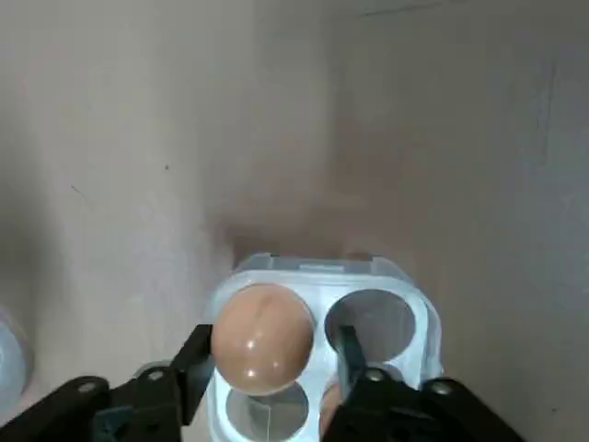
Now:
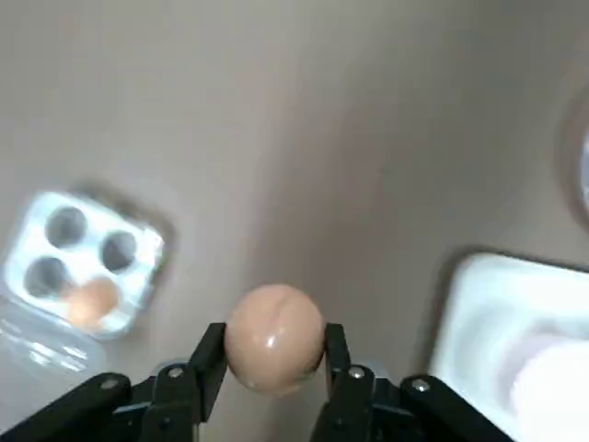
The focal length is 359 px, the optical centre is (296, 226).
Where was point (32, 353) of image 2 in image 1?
out of view
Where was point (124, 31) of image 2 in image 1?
out of view
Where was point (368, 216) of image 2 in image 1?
out of view
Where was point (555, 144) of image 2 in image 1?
out of view
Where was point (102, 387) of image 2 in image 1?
on the gripper
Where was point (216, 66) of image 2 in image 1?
out of view
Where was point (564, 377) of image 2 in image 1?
out of view
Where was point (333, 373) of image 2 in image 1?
on the gripper
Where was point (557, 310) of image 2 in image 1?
out of view
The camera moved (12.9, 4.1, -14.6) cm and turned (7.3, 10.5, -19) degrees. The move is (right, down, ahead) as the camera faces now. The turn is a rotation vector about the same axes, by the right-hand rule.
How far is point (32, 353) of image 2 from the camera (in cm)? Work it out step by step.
In image 1: out of view, so can't triangulate
Depth by eye ≈ 33.0 cm
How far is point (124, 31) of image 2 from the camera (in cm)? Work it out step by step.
In image 1: out of view, so can't triangulate
Depth by eye ≈ 30.9 cm
